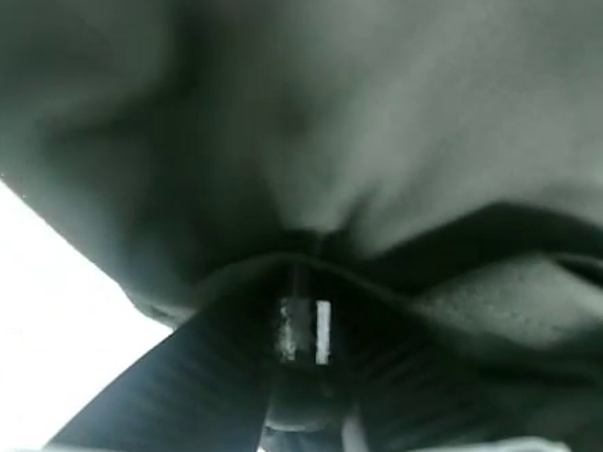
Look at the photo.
Q1. How far away from the viewer does the surface at (153, 366) sit? (Unit: cm) Roughly is fine.
A1. 10 centimetres.

Q2. Taking the surface at (167, 435) as the closer one, how much farther is the surface at (86, 309)? (Unit: cm) Roughly is fine.
A2. 5 centimetres.

Q3. Depth of the surface at (96, 385) from the viewer? (Unit: cm) Roughly is fine.
A3. 16 centimetres.

Q4. The surface at (96, 385) to the surface at (86, 309), how far? (Unit: cm) Roughly is fine.
A4. 3 centimetres.

